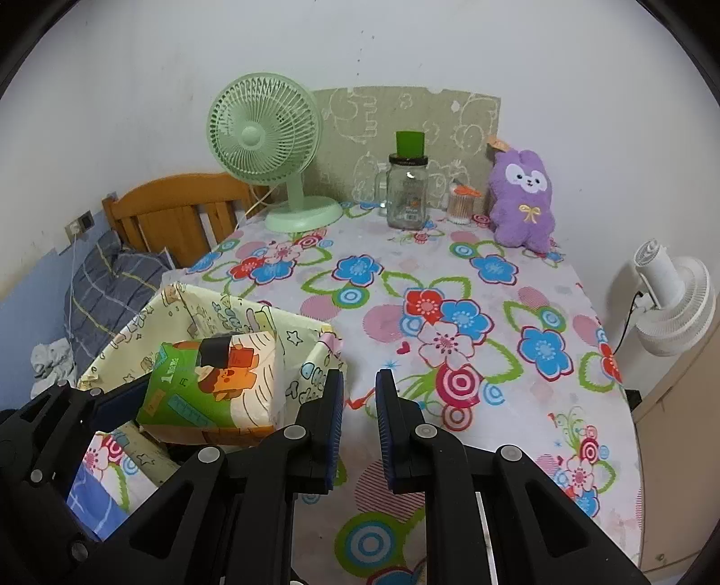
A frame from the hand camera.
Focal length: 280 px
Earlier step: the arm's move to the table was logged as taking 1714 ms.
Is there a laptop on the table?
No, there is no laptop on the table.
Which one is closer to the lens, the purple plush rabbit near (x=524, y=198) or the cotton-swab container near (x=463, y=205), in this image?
the purple plush rabbit
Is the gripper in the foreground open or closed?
Slightly open
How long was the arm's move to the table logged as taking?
The move was logged as taking 1714 ms.
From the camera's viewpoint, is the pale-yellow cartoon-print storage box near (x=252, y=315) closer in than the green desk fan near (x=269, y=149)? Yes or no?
yes
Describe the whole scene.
A table with a colourful floral cover stands against a pale wall, with a green fan, a glass jar, a small container and a purple plush toy along the back. A pale-yellow patterned storage box sits on the left with a green and orange packet at its front. Black robotic parts fill the foreground, a white fan is on the right, and a wooden headboard is on the left.
